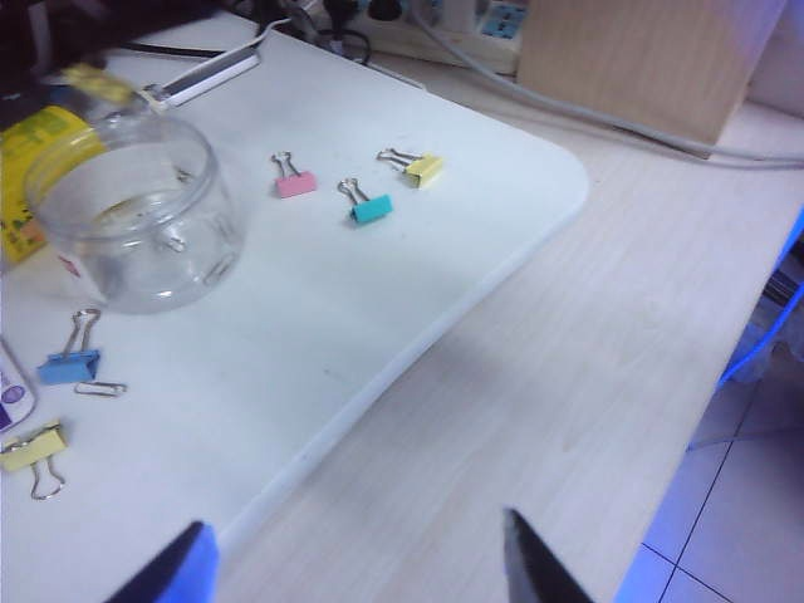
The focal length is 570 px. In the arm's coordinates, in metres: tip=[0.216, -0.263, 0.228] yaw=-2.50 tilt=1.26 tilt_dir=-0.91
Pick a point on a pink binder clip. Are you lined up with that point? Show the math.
Pink binder clip: at (295, 184)
Where the gripper would land if lowered vertically: below the image
Error right in the image ~ -0.081 m
Error up in the image ~ 0.290 m
Image right, in the arm's axes = (cos(yaw), sin(yaw)) = (cos(-2.50), sin(-2.50)) = (-0.801, -0.598)
Image up, in the arm's axes = (-sin(yaw), cos(yaw)) = (0.598, -0.801)
Move = error right * image right + error up * image up = -0.081 * (-0.801, -0.598) + 0.290 * (0.598, -0.801) = (0.238, -0.184) m
New position = tip + move = (0.216, -0.263) + (0.238, -0.184) = (0.454, -0.447) m
Length of the move = sqrt(0.238**2 + (-0.184)**2) = 0.301 m
Lined up (within 0.02 m)? 0.301 >= 0.02, so no
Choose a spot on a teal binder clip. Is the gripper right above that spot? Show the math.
Teal binder clip: at (369, 209)
Where the gripper would land if lowered vertically: below the image
Error right in the image ~ -0.028 m
Error up in the image ~ 0.260 m
Image right, in the arm's axes = (cos(yaw), sin(yaw)) = (cos(-2.50), sin(-2.50)) = (-0.801, -0.598)
Image up, in the arm's axes = (-sin(yaw), cos(yaw)) = (0.598, -0.801)
Move = error right * image right + error up * image up = -0.028 * (-0.801, -0.598) + 0.260 * (0.598, -0.801) = (0.178, -0.192) m
New position = tip + move = (0.216, -0.263) + (0.178, -0.192) = (0.394, -0.455) m
Length of the move = sqrt(0.178**2 + (-0.192)**2) = 0.262 m
Lined up (within 0.02 m)? 0.262 >= 0.02, so no
